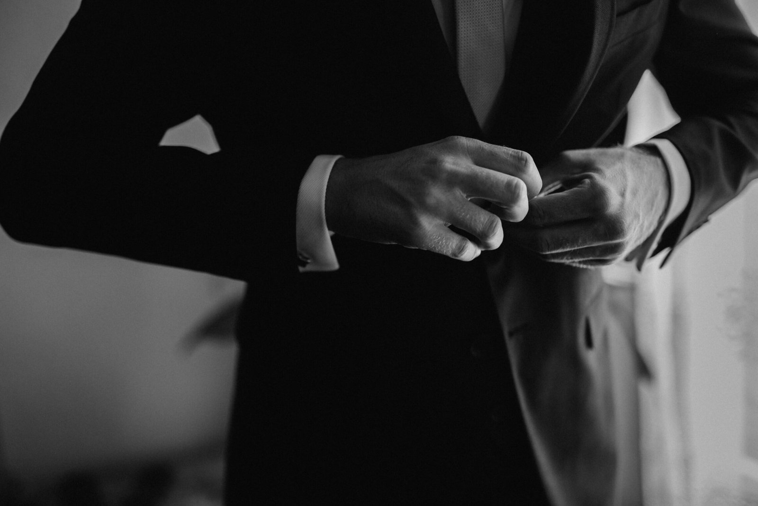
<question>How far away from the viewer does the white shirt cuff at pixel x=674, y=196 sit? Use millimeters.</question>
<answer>334</answer>
